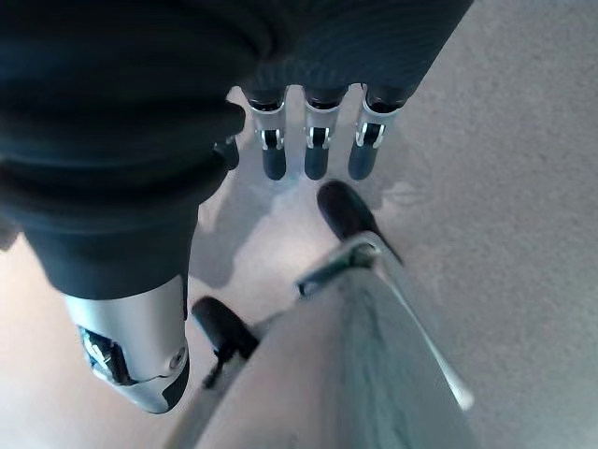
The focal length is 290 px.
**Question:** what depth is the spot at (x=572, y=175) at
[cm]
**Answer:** 43 cm

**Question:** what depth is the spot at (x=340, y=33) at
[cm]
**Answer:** 7 cm

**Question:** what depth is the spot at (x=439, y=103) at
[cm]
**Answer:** 47 cm

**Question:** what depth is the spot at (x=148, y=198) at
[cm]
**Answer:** 6 cm

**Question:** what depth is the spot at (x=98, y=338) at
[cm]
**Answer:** 8 cm

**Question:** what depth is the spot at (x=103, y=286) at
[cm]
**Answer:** 7 cm

